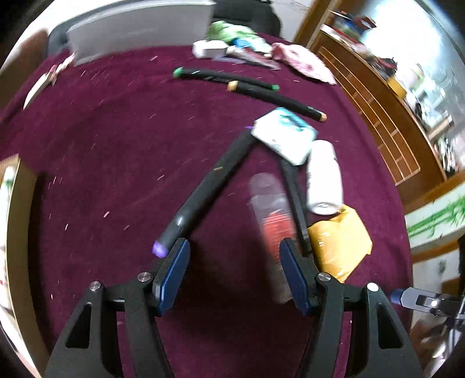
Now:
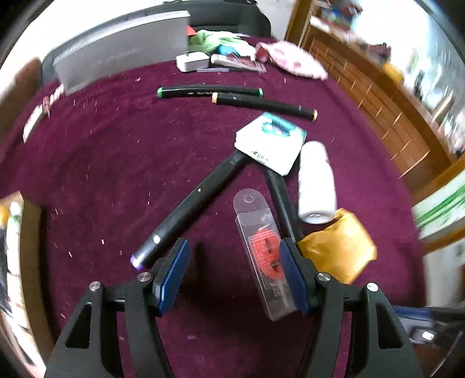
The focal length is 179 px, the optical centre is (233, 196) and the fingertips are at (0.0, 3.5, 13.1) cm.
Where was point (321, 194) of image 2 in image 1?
[329, 186]
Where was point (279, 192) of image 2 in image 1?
[291, 181]
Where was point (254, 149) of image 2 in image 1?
[272, 137]
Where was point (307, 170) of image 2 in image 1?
[317, 164]
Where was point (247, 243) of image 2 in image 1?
[261, 225]
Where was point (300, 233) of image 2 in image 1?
[309, 222]
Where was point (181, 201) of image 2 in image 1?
[200, 181]
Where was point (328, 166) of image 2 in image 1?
[336, 163]
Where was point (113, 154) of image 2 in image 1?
[124, 127]
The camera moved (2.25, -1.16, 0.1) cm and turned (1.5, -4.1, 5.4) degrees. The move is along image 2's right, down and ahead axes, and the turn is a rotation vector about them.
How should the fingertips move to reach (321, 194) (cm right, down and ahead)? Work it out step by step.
Same point in image 1: (329, 186)
Lens distortion: too large to triangulate
Depth by eye ≈ 13.6 cm
Right of the camera ≈ 7.3 cm
Down from the camera ≈ -0.2 cm
From the fingertips = (right, down, depth) − fingertips = (7.3, -0.2, 13.6) − (0.0, 3.5, 13.1) = (7.3, -3.7, 0.5) cm
If I closed now, would that point be between the fingertips? no
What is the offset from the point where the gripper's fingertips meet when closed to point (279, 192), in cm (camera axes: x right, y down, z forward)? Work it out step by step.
Same point in image 1: (291, 181)
Lens distortion: small
Without the rotation = (291, 181) rotated by (-1.5, 4.1, -5.4) degrees = (304, 179)
Disparity in x = 304 − 279 = 25 px
Pixels from centre = 304 − 233 = 71 px
Depth = (focal length × move right − pixels from centre × move ahead) ÷ disparity = (179 × 2.25 − 71 × 0.1) ÷ 25 = (402.75 − 7.1) ÷ 25 = 395.65 ÷ 25 = 15.8 cm
Right of the camera = (x − centre x) × depth ÷ focal length = (279 − 233) × 15.8 ÷ 179 = 4.1 cm
Down from the camera = (y − centre y) × depth ÷ focal length = (192 − 196) × 15.8 ÷ 179 = -0.4 cm
From the fingertips = (right, down, depth) − fingertips = (4.1, -0.4, 15.8) − (0.0, 3.5, 13.1) = (4.1, -3.9, 2.7) cm
If I closed now, would that point be between the fingertips? no
